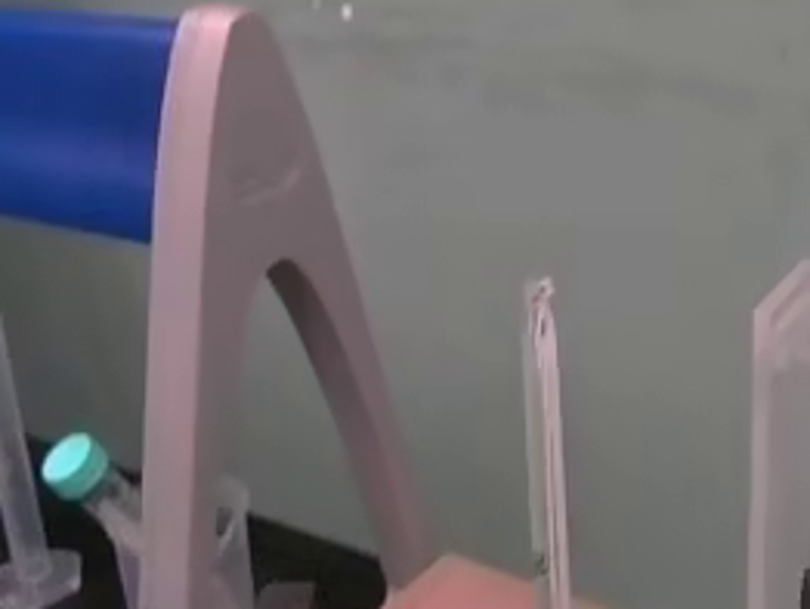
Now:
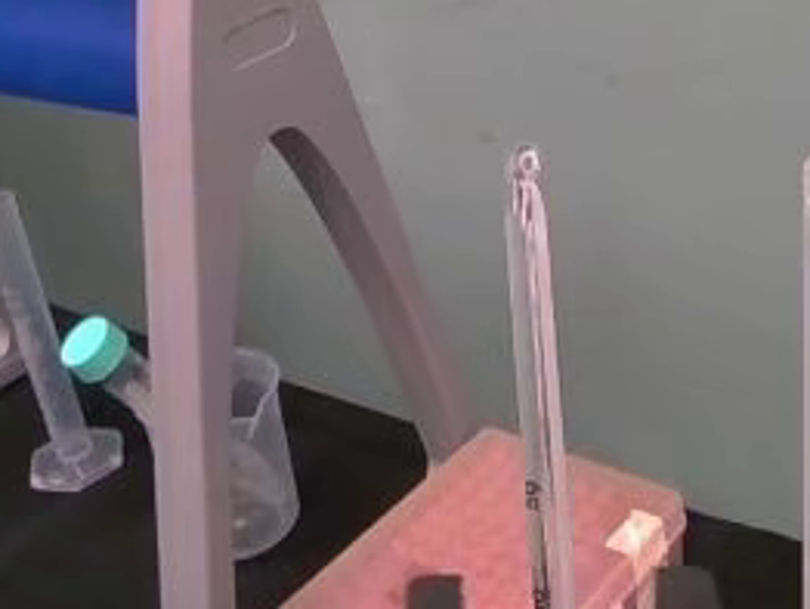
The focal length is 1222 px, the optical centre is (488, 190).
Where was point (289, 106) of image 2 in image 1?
[287, 241]
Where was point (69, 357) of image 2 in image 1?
[50, 472]
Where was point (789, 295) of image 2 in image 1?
[730, 443]
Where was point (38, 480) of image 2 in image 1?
out of view
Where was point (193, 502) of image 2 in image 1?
out of view
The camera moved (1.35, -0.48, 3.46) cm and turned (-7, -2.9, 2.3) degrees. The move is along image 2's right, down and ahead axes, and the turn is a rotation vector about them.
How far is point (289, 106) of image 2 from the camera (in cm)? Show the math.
Same point in image 1: (287, 241)
Lens distortion: small
With the camera's turn undone = (287, 241) rotated by (7, 2.9, -2.3) degrees = (349, 98)
Parallax in x = 349 - 289 = 60 px
Pixels from centre = 349 - 488 = -139 px
Depth = (focal length × move right - pixels from centre × move ahead) / parallax = (1222 × 1.35 - (-139) × 3.46) / 60 = (1649.7 - (-480.94)) / 60 = 2130.64 / 60 = 35.5 cm
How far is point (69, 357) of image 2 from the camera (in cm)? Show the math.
Same point in image 1: (50, 472)
Lens distortion: small
With the camera's turn undone = (50, 472) rotated by (7, 2.9, -2.3) degrees = (135, 330)
Parallax in x = 135 - 69 = 66 px
Pixels from centre = 135 - 488 = -353 px
Depth = (focal length × move right - pixels from centre × move ahead) / parallax = (1222 × 1.35 - (-353) × 3.46) / 66 = (1649.7 - (-1221.38)) / 66 = 2871.08 / 66 = 43.5 cm
